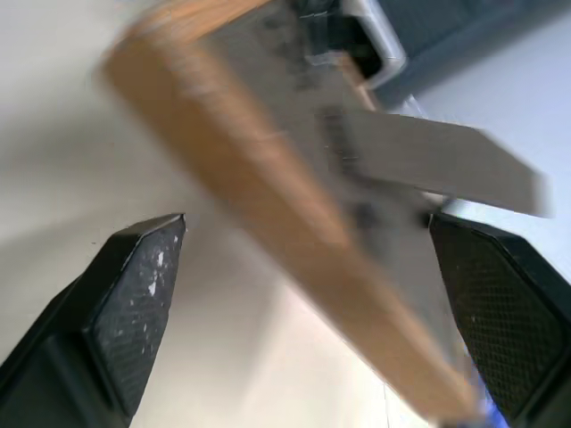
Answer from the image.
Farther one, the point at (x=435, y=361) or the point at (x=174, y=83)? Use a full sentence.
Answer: Between the point at (x=174, y=83) and the point at (x=435, y=361), the one that lies farther from the camera is the point at (x=435, y=361).
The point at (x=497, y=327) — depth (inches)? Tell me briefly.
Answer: The point at (x=497, y=327) sits 2.7 in from the camera.
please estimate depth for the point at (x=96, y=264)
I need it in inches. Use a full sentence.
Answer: The picture puts the point at (x=96, y=264) at a depth of 2.6 in.
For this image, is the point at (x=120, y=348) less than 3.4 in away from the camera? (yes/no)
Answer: Yes
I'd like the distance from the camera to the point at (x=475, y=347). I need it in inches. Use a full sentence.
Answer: Seen from the camera, the point at (x=475, y=347) lies at a depth of 3.0 in.
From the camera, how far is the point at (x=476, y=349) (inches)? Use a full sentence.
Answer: The distance between the lens and the point at (x=476, y=349) is 3.0 in.
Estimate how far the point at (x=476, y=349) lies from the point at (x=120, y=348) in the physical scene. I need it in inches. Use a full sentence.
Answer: In the real scene, the point at (x=120, y=348) and the point at (x=476, y=349) are separated by 2.9 in, point to point.
